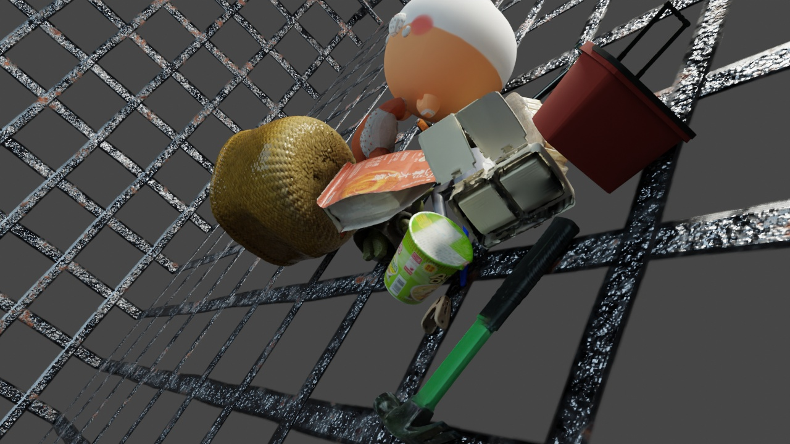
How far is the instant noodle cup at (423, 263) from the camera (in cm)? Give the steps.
Edges: (449, 218), (409, 304)
True size ~ 13.2 cm
Size in the image = sqrt((449 - 409)**2 + (304 - 218)**2) = 95 px
Focal length ~ 570 px
Distance = focal length * true size / size in the image = 570 * 13.2 / 95 = 79.2 cm
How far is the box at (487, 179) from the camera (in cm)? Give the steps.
Edges: (470, 103), (534, 227)
True size ~ 18.0 cm
Size in the image = sqrt((534 - 470)**2 + (227 - 103)**2) = 140 px
Distance = focal length * true size / size in the image = 570 * 18.0 / 140 = 73.3 cm
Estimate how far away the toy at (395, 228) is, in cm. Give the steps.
Edges: (352, 237), (432, 191)
True size ~ 16.1 cm
Size in the image = sqrt((432 - 352)**2 + (237 - 191)**2) = 92 px
Distance = focal length * true size / size in the image = 570 * 16.1 / 92 = 99.8 cm
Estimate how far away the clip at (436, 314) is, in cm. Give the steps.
Edges: (449, 298), (425, 332)
True size ~ 5.6 cm
Size in the image = sqrt((449 - 425)**2 + (332 - 298)**2) = 42 px
Distance = focal length * true size / size in the image = 570 * 5.6 / 42 = 76.0 cm
